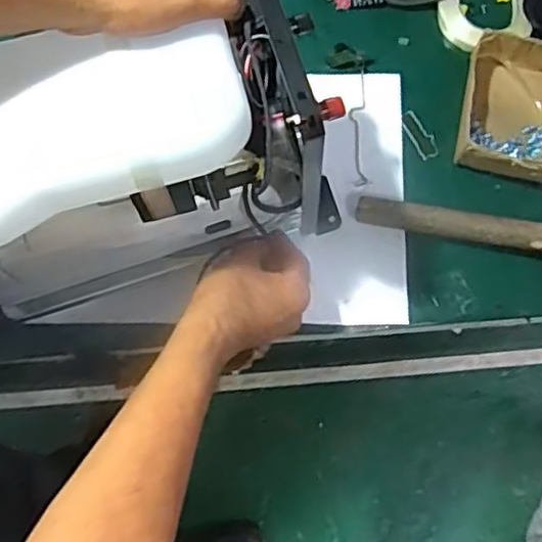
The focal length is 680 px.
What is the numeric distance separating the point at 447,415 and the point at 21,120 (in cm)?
108.9

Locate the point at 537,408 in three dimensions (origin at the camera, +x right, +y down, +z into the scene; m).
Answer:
(0.522, 0.265, 1.327)

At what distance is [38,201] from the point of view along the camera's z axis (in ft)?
1.419

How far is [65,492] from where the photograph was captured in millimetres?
422

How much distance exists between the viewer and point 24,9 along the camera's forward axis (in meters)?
0.394

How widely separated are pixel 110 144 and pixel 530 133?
454 millimetres

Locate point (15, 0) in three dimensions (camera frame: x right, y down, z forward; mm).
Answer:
(-146, -156, 385)

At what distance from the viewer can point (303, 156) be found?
0.470 meters

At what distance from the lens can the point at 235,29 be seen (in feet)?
1.514

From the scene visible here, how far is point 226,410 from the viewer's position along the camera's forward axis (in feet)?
4.436

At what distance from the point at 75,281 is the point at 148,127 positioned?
0.719 ft

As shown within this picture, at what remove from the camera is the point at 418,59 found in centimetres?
71.8

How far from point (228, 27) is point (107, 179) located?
0.440 feet

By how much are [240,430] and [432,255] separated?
0.783 m

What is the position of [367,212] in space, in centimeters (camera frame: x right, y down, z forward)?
(9.6, -6.0, 66.1)

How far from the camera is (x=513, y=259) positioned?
0.657 meters

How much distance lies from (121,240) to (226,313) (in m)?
0.108

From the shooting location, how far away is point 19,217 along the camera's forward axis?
43.7 cm
